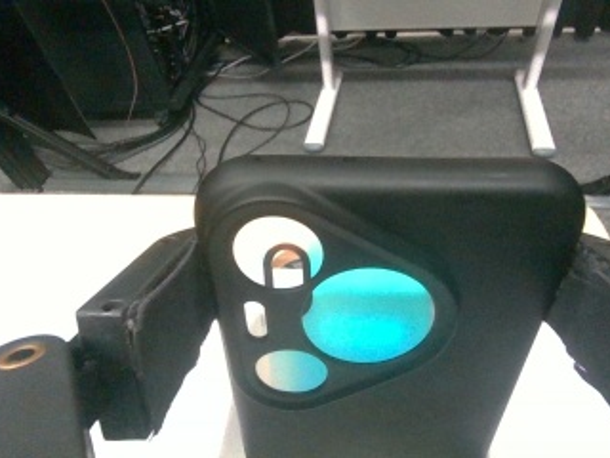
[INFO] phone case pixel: (391,315)
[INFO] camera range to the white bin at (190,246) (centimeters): no white bin visible
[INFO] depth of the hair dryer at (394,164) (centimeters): hair dryer not visible
